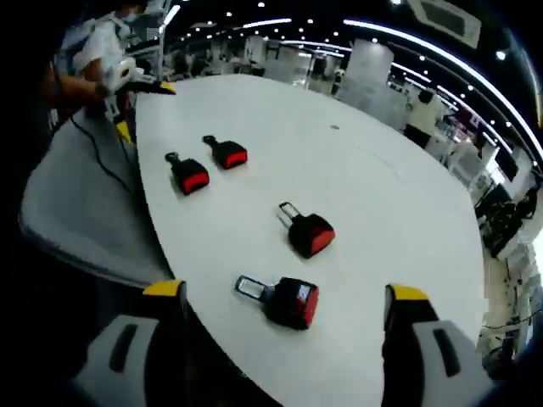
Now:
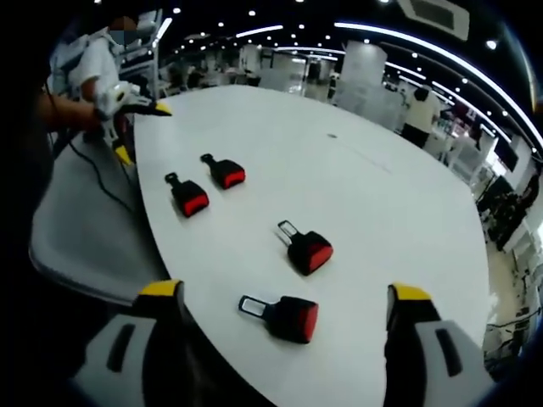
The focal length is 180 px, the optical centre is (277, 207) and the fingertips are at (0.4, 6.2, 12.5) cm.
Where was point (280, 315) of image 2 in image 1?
[279, 297]
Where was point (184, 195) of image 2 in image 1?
[184, 172]
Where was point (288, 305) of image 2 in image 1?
[288, 288]
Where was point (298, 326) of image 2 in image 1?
[297, 310]
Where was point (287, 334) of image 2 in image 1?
[285, 319]
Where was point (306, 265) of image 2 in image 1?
[307, 248]
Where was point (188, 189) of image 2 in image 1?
[189, 167]
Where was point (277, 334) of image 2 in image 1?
[275, 318]
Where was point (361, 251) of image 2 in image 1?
[361, 240]
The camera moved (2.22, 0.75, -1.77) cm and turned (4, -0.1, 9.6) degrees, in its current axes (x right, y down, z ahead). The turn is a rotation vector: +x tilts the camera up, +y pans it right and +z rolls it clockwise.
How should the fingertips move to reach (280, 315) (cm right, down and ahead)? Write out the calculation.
In image 1: (279, 297)
Lens distortion: too large to triangulate
Depth ≈ 17.1 cm
Right of the camera ≈ 0.3 cm
Down from the camera ≈ 11.7 cm
From the fingertips = (right, down, depth) − fingertips = (0.3, 11.7, 17.1) − (0.4, 6.2, 12.5) = (-0.1, 5.5, 4.6) cm
Between the fingers? no
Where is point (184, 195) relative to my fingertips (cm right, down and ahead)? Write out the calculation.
In image 1: (184, 172)
Lens distortion: too large to triangulate
Depth ≈ 26.6 cm
Right of the camera ≈ -15.2 cm
Down from the camera ≈ -2.0 cm
From the fingertips = (right, down, depth) − fingertips = (-15.2, -2.0, 26.6) − (0.4, 6.2, 12.5) = (-15.6, -8.2, 14.1) cm
Between the fingers? no
